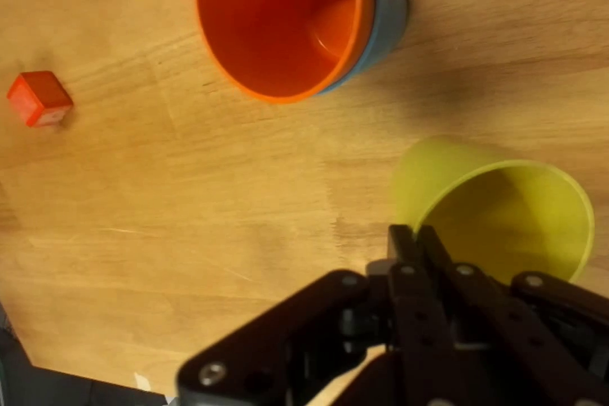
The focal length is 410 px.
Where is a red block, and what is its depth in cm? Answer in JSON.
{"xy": [38, 97], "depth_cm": 36.7}
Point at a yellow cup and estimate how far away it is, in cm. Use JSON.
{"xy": [504, 207], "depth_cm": 20.9}
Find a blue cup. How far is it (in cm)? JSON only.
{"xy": [376, 47], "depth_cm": 19.0}
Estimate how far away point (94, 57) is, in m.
0.358
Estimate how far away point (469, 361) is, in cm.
9.1
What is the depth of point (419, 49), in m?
0.247
